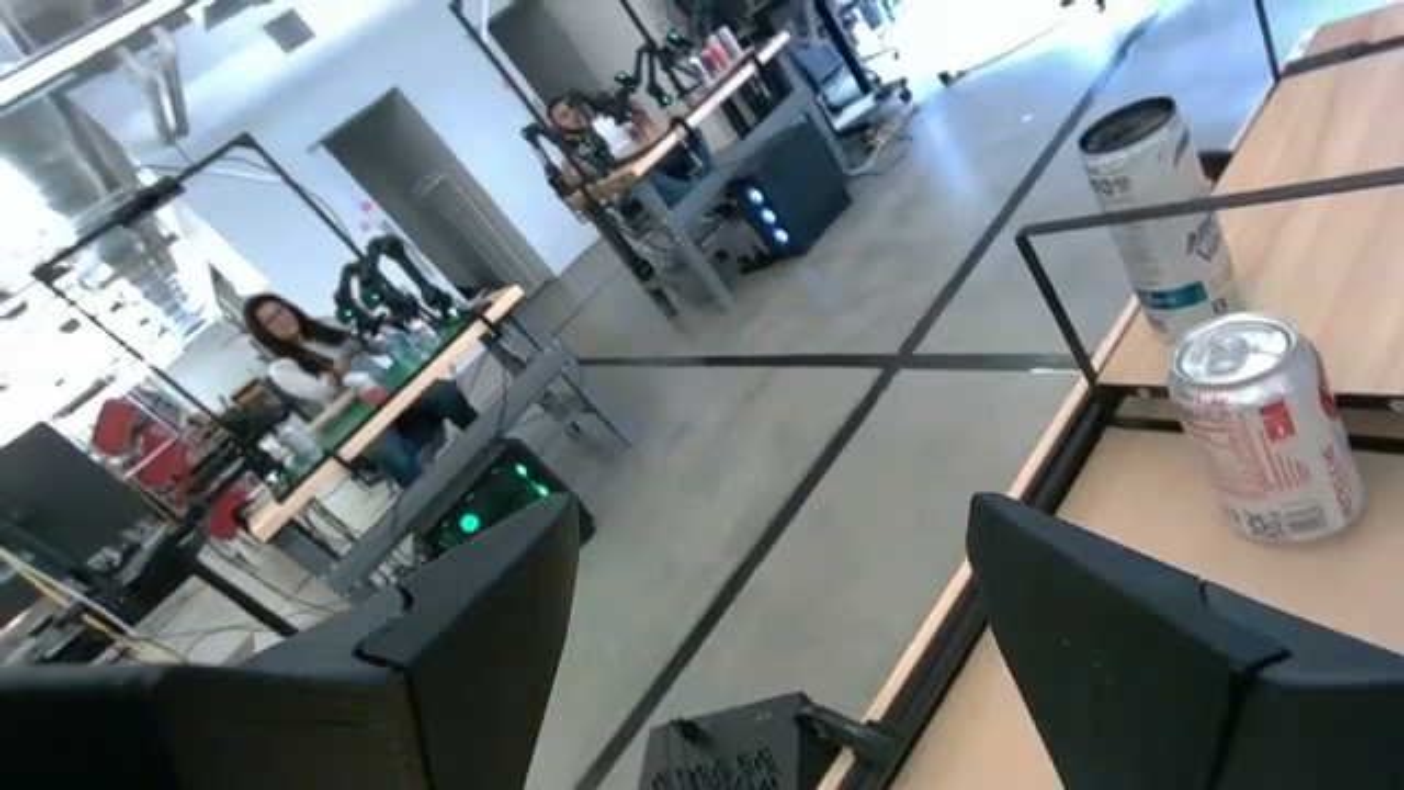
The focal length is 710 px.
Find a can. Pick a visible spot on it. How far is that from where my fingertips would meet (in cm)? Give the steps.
Where the fingertips would meet: at (774, 526), depth ≈ 11.0 cm
Can: at (1251, 391), depth ≈ 36.2 cm
Forward = object depth − fingertip depth = 36.2 − 11.0 = 25.2 cm
Right of the fingertips ≈ 27.0 cm
Down from the fingertips ≈ -2.5 cm
Distance = √(forward² + right² + down²) = √(25.2² + 27.0² + (-2.5)²) = 37.0 cm
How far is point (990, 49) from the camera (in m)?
3.81
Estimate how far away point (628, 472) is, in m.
2.90
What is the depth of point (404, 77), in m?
4.45
